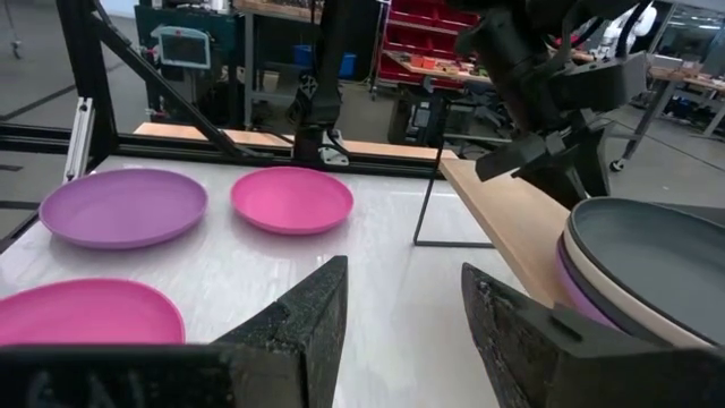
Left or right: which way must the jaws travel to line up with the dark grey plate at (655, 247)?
Right
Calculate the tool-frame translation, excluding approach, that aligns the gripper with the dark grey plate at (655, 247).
228 millimeters right, then 80 millimeters down
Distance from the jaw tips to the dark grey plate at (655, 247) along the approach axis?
Approx. 170 millimeters
